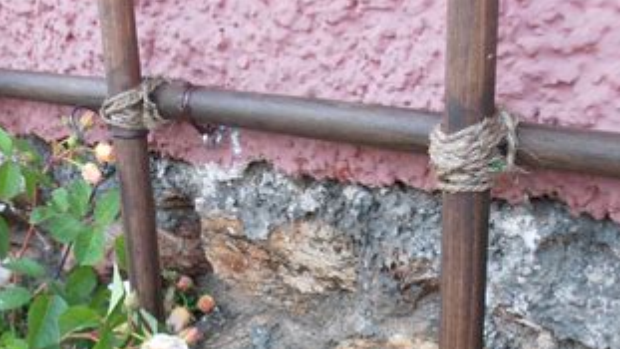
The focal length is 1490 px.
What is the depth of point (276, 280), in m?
0.954
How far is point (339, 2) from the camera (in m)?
0.843
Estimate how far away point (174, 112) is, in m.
0.933
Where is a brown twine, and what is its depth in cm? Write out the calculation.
Location: (475, 154)
Opposite edges: (437, 174), (517, 130)
Apparent size = √((517 − 437)² + (174 − 130)²) = 91 px
Actual size ≈ 4.6 cm
Distance = focal length × actual size / apparent size = 1490 × 4.6 / 91 = 75.3 cm
